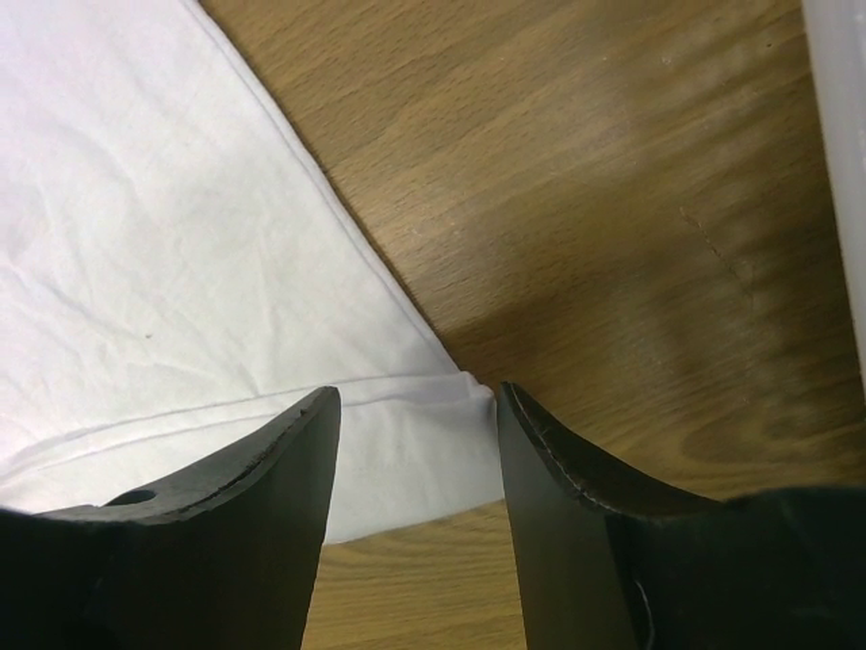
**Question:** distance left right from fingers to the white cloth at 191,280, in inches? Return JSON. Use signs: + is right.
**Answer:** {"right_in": -3.3}

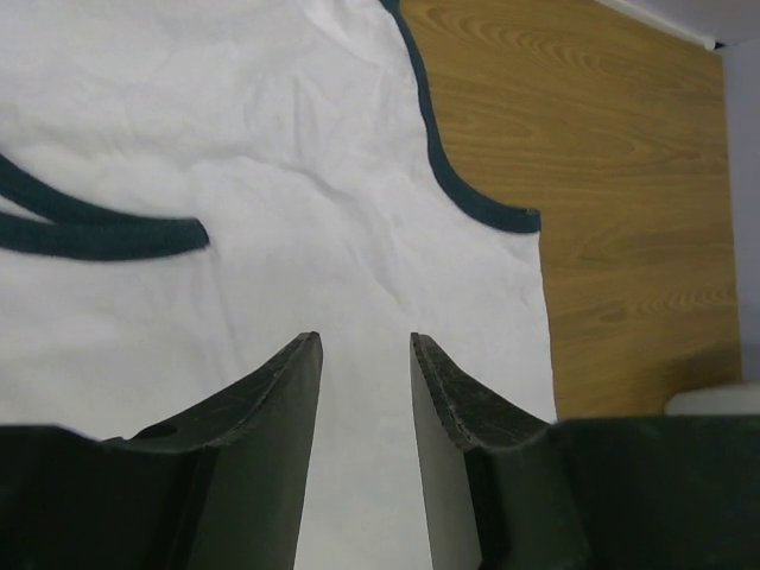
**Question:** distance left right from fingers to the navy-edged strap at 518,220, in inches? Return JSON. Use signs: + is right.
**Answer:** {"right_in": 4.6}

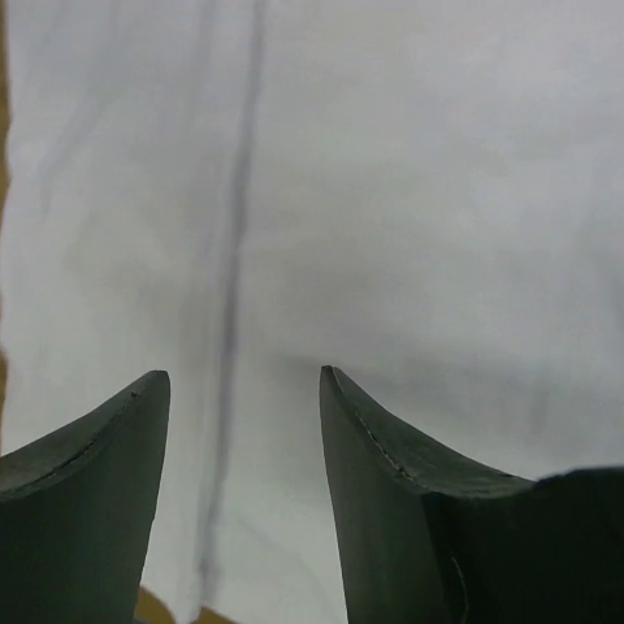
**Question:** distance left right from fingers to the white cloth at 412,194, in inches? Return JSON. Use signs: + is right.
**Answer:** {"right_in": 2.3}

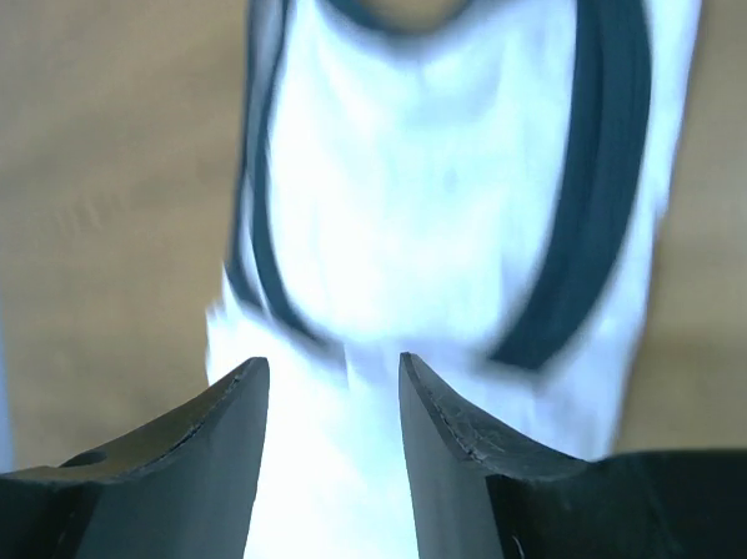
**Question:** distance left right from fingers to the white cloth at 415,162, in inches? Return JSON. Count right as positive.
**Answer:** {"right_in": 1.5}

